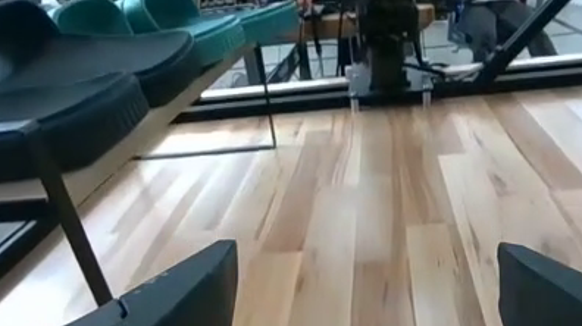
[request] from the fingertips, is the black slide seen at (8, 40) under 700 millimetres away
Return a boolean.
[reply] True
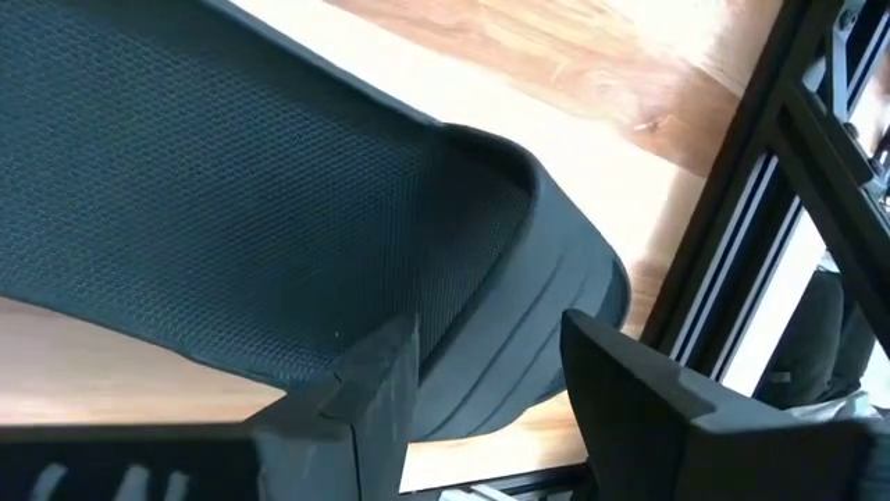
[request] from the fingertips, is the black slide seen at (248, 210) under 30 millimetres away
Return a boolean.
[reply] False
